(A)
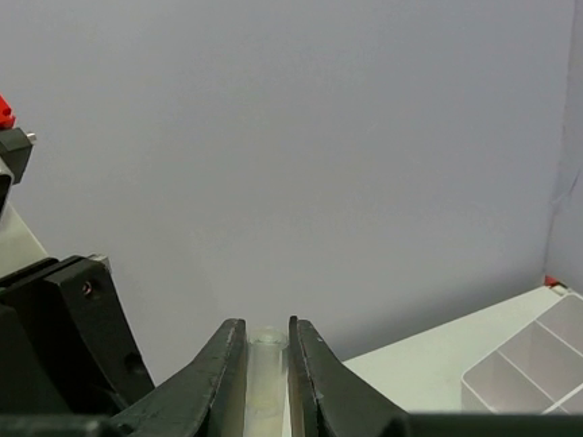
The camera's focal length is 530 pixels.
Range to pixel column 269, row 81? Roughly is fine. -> 580 millimeters.
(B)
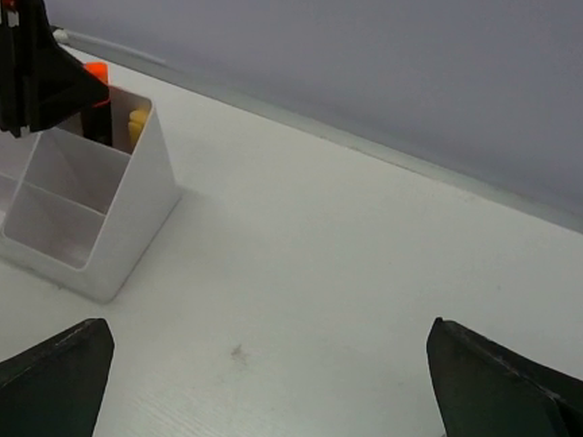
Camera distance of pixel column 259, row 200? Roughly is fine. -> 554 millimeters.
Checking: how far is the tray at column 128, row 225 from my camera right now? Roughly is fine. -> 472 millimeters.
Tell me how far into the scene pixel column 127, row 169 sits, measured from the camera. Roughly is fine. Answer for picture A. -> 558 millimeters.
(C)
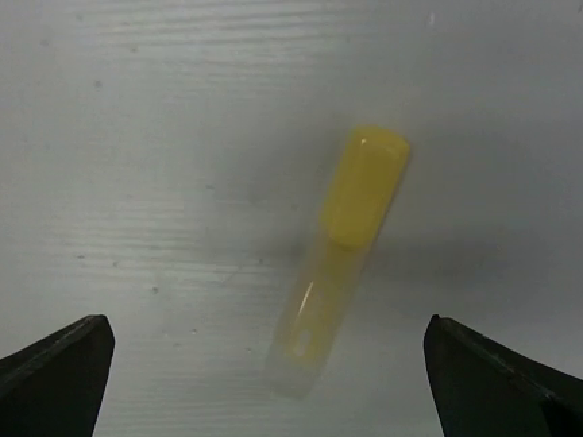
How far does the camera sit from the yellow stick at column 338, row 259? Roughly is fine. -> 220 millimeters.
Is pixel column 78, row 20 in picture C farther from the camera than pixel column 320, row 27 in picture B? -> Nope.
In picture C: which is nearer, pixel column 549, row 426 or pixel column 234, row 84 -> Pixel column 549, row 426.
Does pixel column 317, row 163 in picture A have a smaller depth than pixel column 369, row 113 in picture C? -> Nope.
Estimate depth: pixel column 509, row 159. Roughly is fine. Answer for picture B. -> 547 millimeters.
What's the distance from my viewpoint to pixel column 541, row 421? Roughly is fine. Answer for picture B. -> 85 millimeters.
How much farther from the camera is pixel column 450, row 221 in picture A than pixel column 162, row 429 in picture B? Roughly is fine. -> 330 millimeters.
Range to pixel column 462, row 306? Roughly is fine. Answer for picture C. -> 227 millimeters.
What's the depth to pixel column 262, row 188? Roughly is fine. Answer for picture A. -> 627 millimeters.
